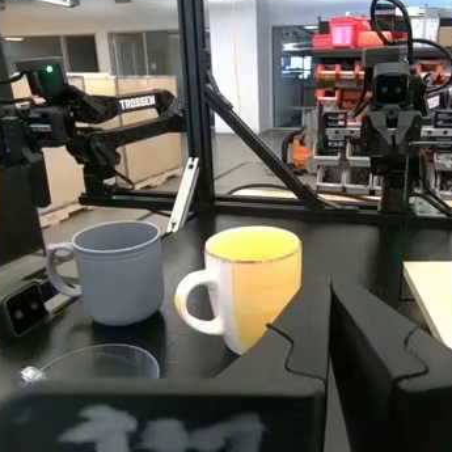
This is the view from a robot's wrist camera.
If the arm must approach the orange cup from the side without crossing over the mug in the image, should it come from the right or left? right
If something is placed just left of the mug in the picture, is it on the side of the mug that faces the orange cup? no
